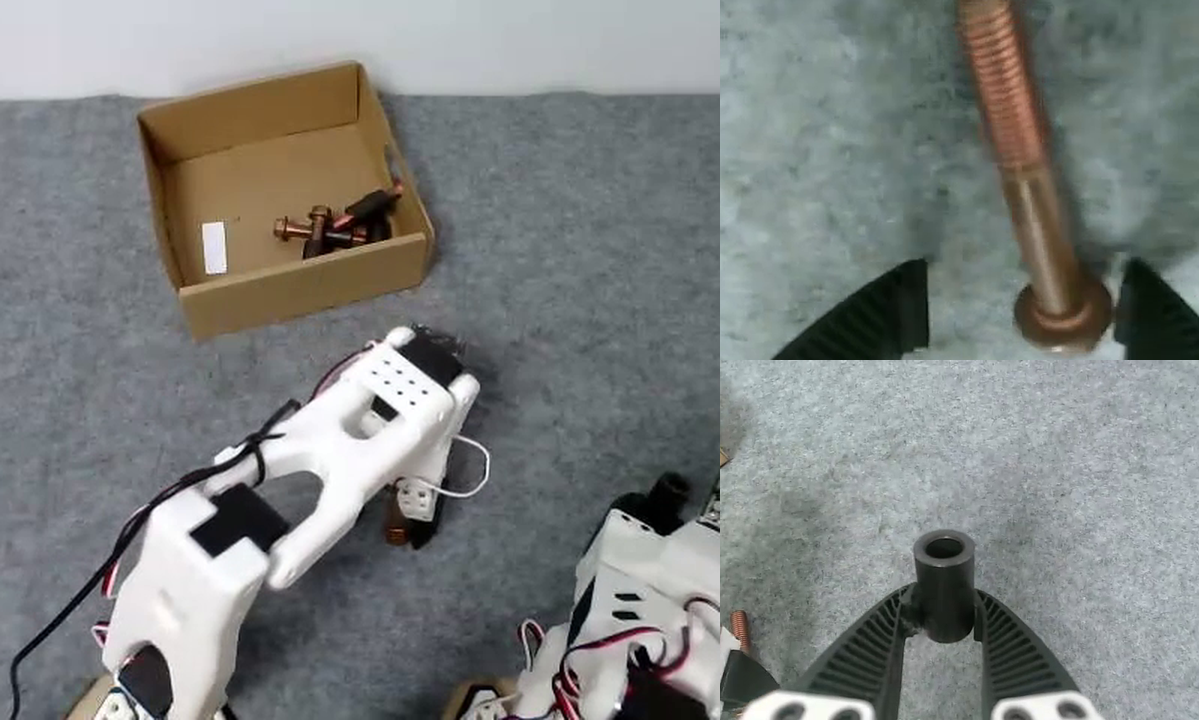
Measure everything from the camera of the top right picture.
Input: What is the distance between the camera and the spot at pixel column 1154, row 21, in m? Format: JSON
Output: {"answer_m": 0.087}
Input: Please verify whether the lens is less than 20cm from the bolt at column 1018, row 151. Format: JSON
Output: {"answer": true}
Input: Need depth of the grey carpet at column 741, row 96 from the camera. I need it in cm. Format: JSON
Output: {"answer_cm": 10.3}
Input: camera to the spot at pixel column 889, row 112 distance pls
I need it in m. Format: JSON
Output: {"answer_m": 0.101}
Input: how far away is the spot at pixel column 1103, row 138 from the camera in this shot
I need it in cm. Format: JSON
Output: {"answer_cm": 10.1}
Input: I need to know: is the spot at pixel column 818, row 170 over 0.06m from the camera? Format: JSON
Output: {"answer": true}
